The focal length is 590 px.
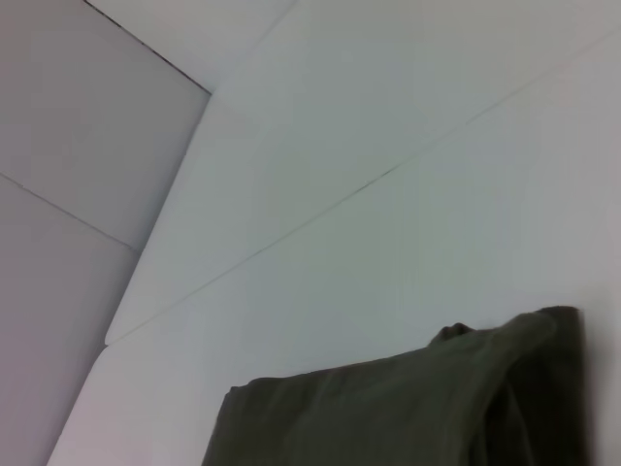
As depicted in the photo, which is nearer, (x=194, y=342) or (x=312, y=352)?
(x=312, y=352)

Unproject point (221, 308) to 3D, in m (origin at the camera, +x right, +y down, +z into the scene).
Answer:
(-0.097, 0.076, 0.606)

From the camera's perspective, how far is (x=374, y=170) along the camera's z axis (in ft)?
1.634

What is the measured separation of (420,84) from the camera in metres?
0.513

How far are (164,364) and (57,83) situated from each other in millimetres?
619

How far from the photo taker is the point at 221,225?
0.749m

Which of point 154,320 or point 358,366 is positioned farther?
point 154,320

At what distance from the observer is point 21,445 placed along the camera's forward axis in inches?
31.24

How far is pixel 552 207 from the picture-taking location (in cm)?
30.9

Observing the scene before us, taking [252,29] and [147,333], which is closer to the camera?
[147,333]

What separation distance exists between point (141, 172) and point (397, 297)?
811 millimetres

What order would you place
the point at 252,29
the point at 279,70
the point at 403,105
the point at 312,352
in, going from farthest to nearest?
the point at 252,29, the point at 279,70, the point at 403,105, the point at 312,352

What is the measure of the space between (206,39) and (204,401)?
2.699 feet

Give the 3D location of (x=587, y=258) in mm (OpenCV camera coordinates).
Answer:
(125, 11, 274)

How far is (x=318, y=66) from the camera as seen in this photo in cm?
77.3

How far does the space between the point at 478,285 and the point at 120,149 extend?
88.5 cm

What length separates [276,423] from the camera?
38.7cm

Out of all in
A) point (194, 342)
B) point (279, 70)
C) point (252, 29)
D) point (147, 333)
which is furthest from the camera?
point (252, 29)

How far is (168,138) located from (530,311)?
97.4cm

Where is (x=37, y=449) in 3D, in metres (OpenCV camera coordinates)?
(-0.378, 0.291, 0.804)

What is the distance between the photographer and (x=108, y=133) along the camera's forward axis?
3.475 ft

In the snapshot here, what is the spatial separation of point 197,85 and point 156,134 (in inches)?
6.71

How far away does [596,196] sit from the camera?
11.38 inches
